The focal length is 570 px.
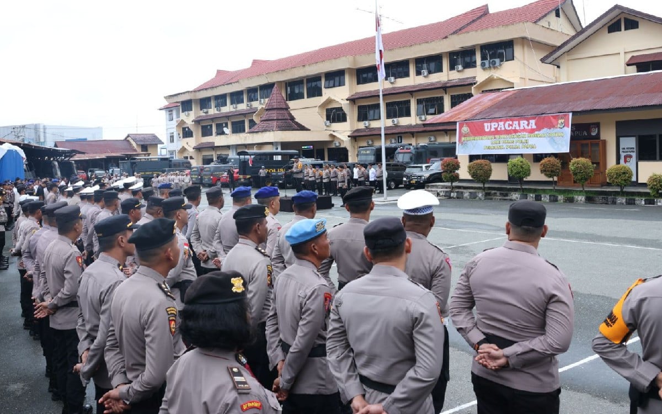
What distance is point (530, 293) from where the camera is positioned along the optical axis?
320cm

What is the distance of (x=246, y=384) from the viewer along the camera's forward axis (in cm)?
230

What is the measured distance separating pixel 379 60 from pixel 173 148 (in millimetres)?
46423

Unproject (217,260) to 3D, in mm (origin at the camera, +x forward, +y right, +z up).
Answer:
(7160, -1413, -670)

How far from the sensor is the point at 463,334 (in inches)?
139

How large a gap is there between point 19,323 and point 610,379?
7.90 m

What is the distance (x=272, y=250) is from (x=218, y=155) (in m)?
50.9

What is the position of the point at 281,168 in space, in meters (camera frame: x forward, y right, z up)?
(36.16, -3.14, 2.41)

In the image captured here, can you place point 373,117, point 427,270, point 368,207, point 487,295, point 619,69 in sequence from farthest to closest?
point 373,117 → point 619,69 → point 368,207 → point 427,270 → point 487,295

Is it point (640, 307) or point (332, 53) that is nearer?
point (640, 307)

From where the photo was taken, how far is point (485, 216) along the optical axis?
18.5 meters

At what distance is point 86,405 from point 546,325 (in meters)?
4.47

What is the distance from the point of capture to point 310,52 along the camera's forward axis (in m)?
51.8

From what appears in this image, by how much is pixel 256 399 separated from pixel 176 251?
146 cm

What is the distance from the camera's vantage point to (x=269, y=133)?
45625mm

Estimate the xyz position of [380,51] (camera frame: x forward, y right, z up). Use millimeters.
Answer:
(24406, 2097, 6597)

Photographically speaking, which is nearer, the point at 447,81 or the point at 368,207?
the point at 368,207

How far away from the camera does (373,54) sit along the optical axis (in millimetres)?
42906

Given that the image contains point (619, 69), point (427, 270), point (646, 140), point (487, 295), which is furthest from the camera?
point (619, 69)

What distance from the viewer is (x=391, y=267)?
2.92 meters

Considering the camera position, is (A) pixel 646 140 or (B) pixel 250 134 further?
(B) pixel 250 134

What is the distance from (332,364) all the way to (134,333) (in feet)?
3.76

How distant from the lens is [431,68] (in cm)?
3975
